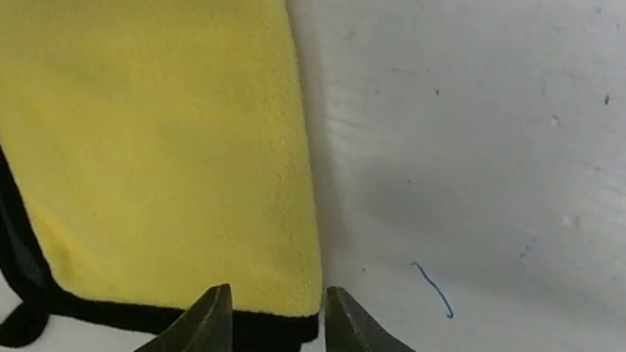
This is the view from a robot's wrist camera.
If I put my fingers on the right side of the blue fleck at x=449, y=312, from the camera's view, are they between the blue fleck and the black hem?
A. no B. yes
A
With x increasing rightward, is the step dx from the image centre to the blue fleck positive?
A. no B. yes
B
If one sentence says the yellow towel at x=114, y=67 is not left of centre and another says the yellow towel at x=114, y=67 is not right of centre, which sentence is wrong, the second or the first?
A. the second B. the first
B
